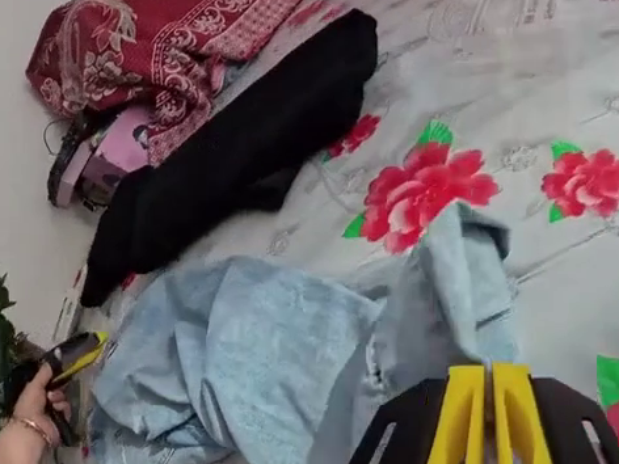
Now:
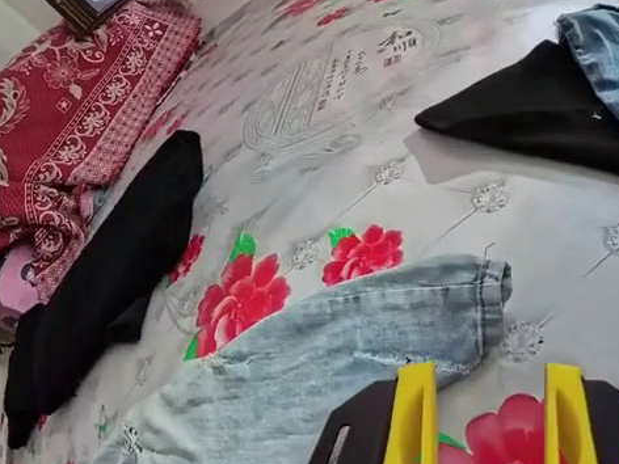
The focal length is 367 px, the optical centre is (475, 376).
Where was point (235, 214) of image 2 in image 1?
[423, 102]
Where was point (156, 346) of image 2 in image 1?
[303, 218]
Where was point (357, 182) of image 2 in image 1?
[582, 103]
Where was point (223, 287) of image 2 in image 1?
[405, 171]
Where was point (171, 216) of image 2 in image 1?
[346, 89]
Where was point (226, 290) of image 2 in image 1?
[409, 174]
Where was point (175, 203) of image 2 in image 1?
[354, 76]
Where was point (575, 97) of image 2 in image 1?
out of view
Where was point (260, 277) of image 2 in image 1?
[458, 168]
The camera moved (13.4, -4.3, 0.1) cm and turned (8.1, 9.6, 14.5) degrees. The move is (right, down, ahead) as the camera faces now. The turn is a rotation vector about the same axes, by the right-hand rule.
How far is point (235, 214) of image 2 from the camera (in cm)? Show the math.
Match in image 1: (423, 102)
Lens distortion: too large to triangulate
Estimated depth ≈ 47.7 cm
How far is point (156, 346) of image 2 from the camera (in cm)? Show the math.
Match in image 1: (303, 218)
Lens distortion: too large to triangulate
Estimated depth ≈ 45.6 cm
